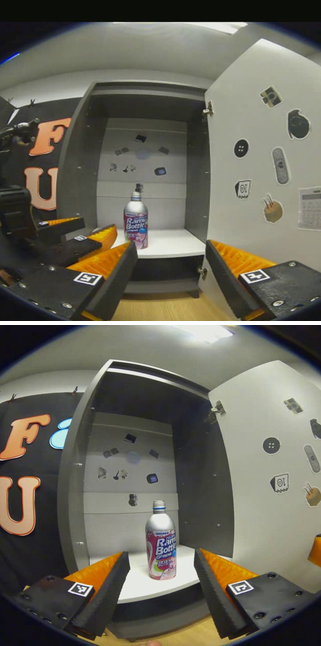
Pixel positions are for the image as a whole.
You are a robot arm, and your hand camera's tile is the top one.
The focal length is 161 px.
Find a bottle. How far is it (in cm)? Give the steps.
Pixel: (136, 222)
Opposite edges: (123, 216), (148, 216)
Apparent span = 148 − 123 = 25 px
Physical span ≈ 6.6 cm
Depth = focal length × physical span / apparent span = 161 × 6.6 / 25 = 42.5 cm
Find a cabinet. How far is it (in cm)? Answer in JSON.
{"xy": [82, 146], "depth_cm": 40.6}
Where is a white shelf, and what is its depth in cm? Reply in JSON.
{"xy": [171, 244], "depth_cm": 47.3}
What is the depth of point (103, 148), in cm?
65.0
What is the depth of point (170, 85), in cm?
45.2
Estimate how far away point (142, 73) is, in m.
1.379
